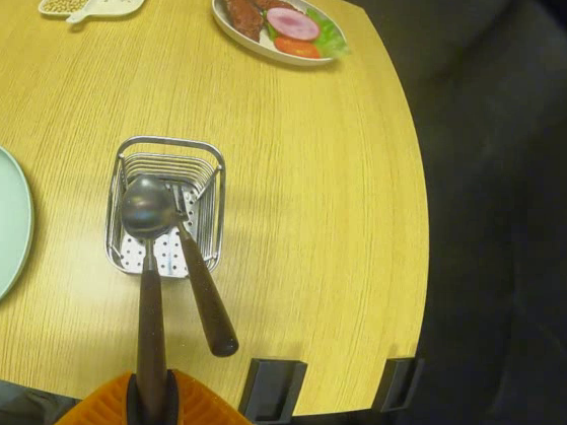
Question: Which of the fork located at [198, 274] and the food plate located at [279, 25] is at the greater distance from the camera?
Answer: the food plate

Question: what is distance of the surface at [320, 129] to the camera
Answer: around 39.1 cm

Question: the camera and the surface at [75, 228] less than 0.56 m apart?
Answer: yes

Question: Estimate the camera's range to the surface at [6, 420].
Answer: around 40.9 cm

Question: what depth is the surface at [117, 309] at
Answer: around 25.5 cm

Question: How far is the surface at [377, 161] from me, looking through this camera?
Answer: around 41.1 cm

